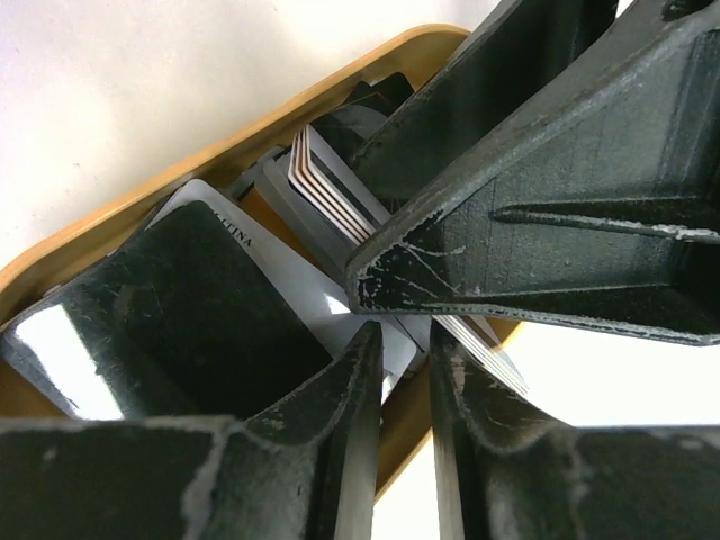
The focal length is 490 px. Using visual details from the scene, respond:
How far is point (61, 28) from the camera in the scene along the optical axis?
0.149 m

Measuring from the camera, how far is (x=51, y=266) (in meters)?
0.118

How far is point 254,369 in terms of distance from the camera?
13.6 centimetres

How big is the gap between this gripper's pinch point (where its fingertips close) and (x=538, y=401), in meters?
0.108

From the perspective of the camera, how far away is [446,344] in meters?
0.117

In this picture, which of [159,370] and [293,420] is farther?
[159,370]

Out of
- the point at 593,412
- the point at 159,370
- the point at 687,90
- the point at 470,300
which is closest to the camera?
the point at 687,90

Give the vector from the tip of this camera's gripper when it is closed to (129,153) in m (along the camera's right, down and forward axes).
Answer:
(-0.083, -0.054, 0.005)

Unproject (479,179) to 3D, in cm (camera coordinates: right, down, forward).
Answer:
(2.2, -1.7, 8.8)

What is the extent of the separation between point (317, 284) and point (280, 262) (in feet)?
0.041

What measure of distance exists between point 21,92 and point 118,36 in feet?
0.104

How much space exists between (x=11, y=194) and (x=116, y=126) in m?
0.033

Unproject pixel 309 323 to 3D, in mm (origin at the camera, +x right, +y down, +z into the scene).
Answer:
(-14, 15, 143)

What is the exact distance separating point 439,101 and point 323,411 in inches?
3.78

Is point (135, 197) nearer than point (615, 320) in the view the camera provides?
No

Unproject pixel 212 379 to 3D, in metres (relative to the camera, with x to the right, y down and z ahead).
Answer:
(-0.038, 0.029, 0.132)

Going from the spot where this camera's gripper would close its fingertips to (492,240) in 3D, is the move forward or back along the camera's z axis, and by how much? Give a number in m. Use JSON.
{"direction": "back", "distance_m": 0.053}

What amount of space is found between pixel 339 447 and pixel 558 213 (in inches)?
2.34

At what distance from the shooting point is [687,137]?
0.083m

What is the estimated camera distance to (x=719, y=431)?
0.031 meters

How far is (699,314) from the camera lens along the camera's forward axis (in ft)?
0.305

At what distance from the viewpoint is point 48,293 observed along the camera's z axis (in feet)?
0.416

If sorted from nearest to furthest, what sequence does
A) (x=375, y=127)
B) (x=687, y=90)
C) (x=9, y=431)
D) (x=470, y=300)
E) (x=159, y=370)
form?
1. (x=9, y=431)
2. (x=687, y=90)
3. (x=470, y=300)
4. (x=159, y=370)
5. (x=375, y=127)

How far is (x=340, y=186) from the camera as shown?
0.138 metres

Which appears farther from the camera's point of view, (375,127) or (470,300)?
(375,127)

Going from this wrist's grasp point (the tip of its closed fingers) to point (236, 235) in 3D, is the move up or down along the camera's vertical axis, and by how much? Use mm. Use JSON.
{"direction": "up", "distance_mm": 28}

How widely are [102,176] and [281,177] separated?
5.3 cm
